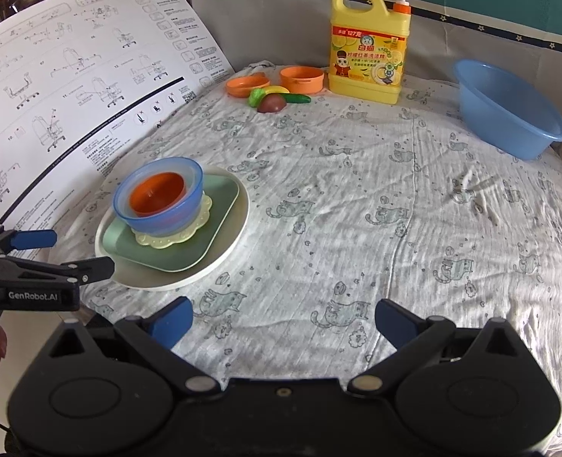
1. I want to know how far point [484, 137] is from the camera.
In camera coordinates, point [484, 137] has a depth of 404 mm.
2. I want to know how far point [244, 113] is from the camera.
In camera coordinates, point [244, 113] has a depth of 485 mm.
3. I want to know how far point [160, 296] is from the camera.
In camera coordinates, point [160, 296] has a depth of 248 mm.
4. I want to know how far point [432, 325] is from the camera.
In camera coordinates, point [432, 325] has a depth of 80 mm.
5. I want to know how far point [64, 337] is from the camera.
In camera coordinates, point [64, 337] has a depth of 64 mm.
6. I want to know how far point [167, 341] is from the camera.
In camera coordinates, point [167, 341] has a depth of 99 mm.
